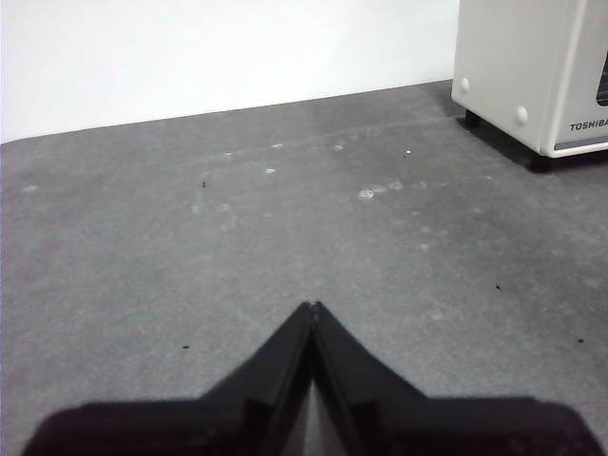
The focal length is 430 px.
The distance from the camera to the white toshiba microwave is 15.9 in.
